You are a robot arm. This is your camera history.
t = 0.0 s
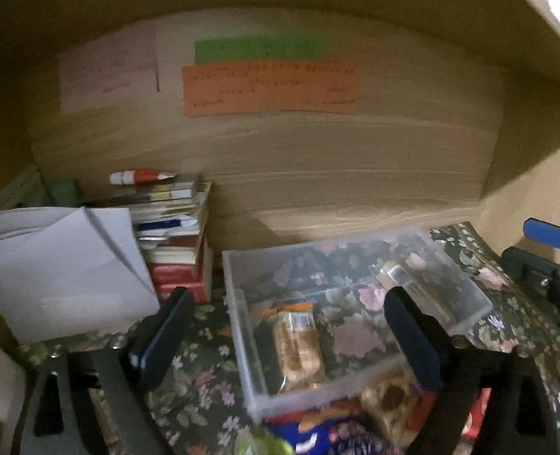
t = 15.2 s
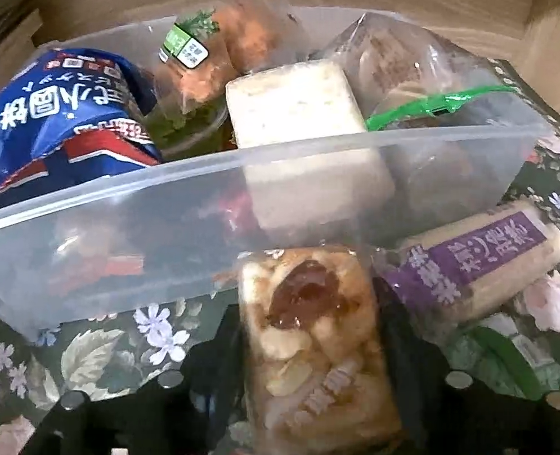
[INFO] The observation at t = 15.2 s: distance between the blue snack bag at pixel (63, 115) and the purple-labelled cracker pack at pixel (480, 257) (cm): 16.5
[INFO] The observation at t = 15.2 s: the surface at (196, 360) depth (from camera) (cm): 8.8
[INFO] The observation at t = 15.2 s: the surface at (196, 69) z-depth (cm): 13.6
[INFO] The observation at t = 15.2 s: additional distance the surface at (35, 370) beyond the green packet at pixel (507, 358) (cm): 2.3
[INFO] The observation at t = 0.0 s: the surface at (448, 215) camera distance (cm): 40.8
